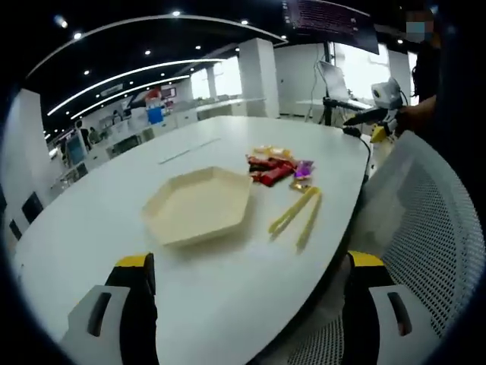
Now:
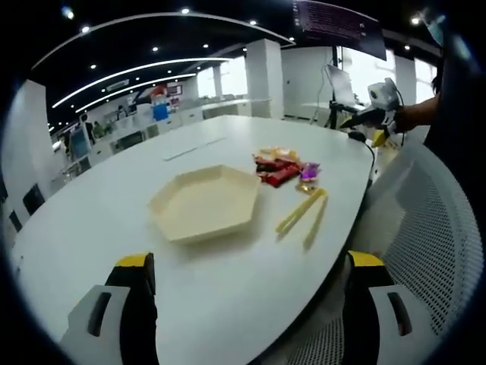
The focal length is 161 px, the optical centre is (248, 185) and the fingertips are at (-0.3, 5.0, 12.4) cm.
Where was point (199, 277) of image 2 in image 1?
[194, 279]
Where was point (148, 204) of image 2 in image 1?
[143, 207]
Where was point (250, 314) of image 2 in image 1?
[245, 316]
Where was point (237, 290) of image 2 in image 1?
[231, 292]
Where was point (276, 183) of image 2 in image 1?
[269, 182]
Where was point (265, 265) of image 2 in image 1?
[258, 266]
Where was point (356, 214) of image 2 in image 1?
[352, 212]
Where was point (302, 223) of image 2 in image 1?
[296, 222]
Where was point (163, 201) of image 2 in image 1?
[158, 204]
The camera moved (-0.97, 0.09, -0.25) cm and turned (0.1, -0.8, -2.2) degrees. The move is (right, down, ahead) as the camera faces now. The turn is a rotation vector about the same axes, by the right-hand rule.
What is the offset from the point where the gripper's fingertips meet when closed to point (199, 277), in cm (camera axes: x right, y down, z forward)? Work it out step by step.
Match in image 1: (194, 279)
Lens distortion: too large to triangulate
Depth ≈ 18.0 cm
Right of the camera ≈ -6.5 cm
Down from the camera ≈ 11.9 cm
Offset = (right, down, depth) − fingertips = (-6.5, 11.9, 18.0) − (-0.3, 5.0, 12.4) = (-6.2, 6.9, 5.6) cm
Would the fingertips close on that exact spot? no
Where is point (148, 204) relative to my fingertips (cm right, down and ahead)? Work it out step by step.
Match in image 1: (143, 207)
Lens distortion: too large to triangulate
Depth ≈ 26.0 cm
Right of the camera ≈ -18.9 cm
Down from the camera ≈ 3.6 cm
Offset = (right, down, depth) − fingertips = (-18.9, 3.6, 26.0) − (-0.3, 5.0, 12.4) = (-18.6, -1.4, 13.6) cm
Would the fingertips close on that exact spot? no
